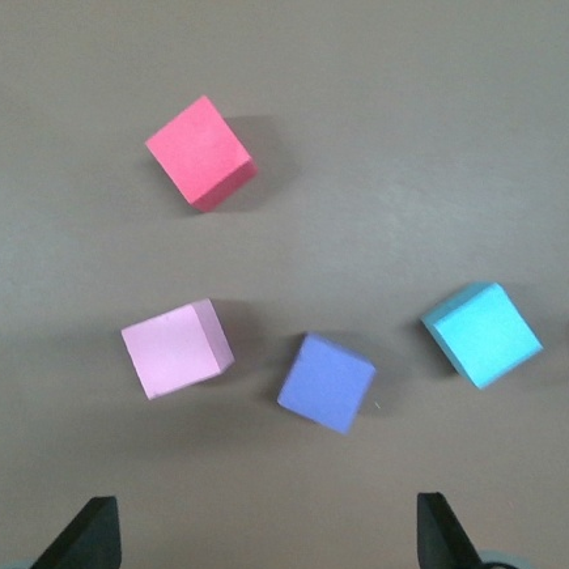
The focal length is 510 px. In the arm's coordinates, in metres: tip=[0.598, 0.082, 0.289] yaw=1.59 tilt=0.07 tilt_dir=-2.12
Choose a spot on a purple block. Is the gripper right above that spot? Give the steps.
Purple block: pixel (330, 378)
Spot straight below the gripper: (303, 369)
Error right in the image ≈ 0.021 m
Error up in the image ≈ -0.007 m
Image right, in the arm's axes = (cos(yaw), sin(yaw)) = (cos(1.59), sin(1.59)) = (-0.019, 1.000)
Image up, in the arm's axes = (-sin(yaw), cos(yaw)) = (-1.000, -0.019)
Move = error right * image right + error up * image up = 0.021 * (-0.019, 1.000) + (-0.007) * (-1.000, -0.019) = (0.007, 0.021) m
Goal = tip + move = (0.598, 0.082) + (0.007, 0.021) = (0.605, 0.103) m
Length of the move = sqrt(0.007^2 + 0.021^2) = 0.022 m
Lined up (within 0.02 m)? 0.022 >= 0.02, so no
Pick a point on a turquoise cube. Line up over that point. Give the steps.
Turquoise cube: pixel (478, 326)
Spot straight below the gripper: (303, 369)
Error right in the image ≈ 0.135 m
Error up in the image ≈ 0.032 m
Image right, in the arm's axes = (cos(yaw), sin(yaw)) = (cos(1.59), sin(1.59)) = (-0.019, 1.000)
Image up, in the arm's axes = (-sin(yaw), cos(yaw)) = (-1.000, -0.019)
Move = error right * image right + error up * image up = 0.135 * (-0.019, 1.000) + 0.032 * (-1.000, -0.019) = (-0.035, 0.134) m
Goal = tip + move = (0.598, 0.082) + (-0.035, 0.134) = (0.563, 0.216) m
Length of the move = sqrt((-0.035)^2 + 0.134^2) = 0.138 m
Already lined up (within 0.02 m)? 0.138 >= 0.02, so no
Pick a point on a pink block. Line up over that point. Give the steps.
Pink block: pixel (196, 147)
Spot straight below the gripper: (303, 369)
Error right in the image ≈ -0.079 m
Error up in the image ≈ 0.172 m
Image right, in the arm's axes = (cos(yaw), sin(yaw)) = (cos(1.59), sin(1.59)) = (-0.019, 1.000)
Image up, in the arm's axes = (-sin(yaw), cos(yaw)) = (-1.000, -0.019)
Move = error right * image right + error up * image up = -0.079 * (-0.019, 1.000) + 0.172 * (-1.000, -0.019) = (-0.170, -0.082) m
Goal = tip + move = (0.598, 0.082) + (-0.170, -0.082) = (0.428, 0.000) m
Length of the move = sqrt((-0.170)^2 + (-0.082)^2) = 0.189 m
Already lined up (within 0.02 m)? 0.189 >= 0.02, so no
